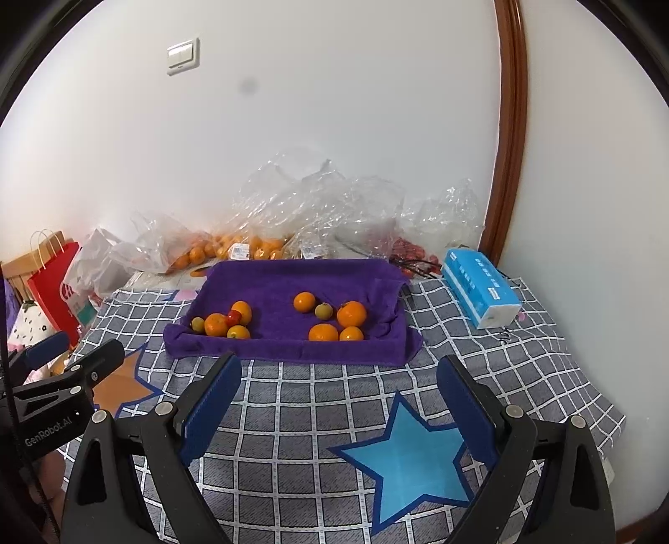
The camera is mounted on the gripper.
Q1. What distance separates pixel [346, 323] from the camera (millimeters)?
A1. I'd say 362 mm.

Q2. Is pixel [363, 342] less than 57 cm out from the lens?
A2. yes

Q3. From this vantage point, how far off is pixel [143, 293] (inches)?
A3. I'd estimate 17.3 in.

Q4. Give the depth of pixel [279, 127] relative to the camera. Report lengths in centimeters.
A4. Approximately 48.3 cm.

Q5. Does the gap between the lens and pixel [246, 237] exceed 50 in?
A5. no

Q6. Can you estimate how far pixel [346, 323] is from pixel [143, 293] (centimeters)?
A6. 44.1 cm or so.

